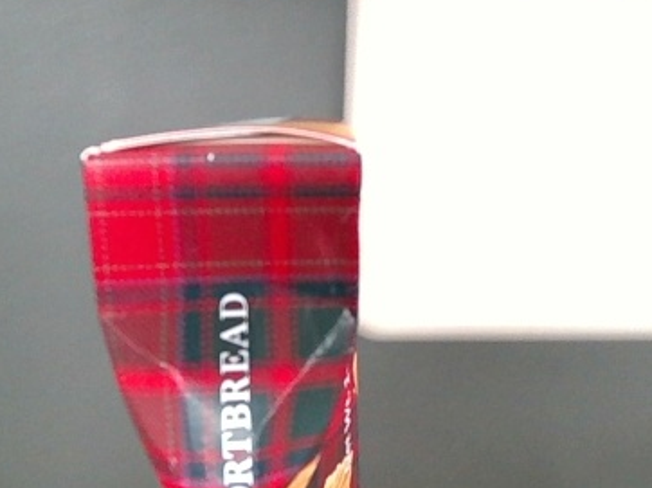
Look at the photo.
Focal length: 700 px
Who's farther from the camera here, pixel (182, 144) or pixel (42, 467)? pixel (42, 467)
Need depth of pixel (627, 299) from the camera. 0.511m
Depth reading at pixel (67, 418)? 0.491m
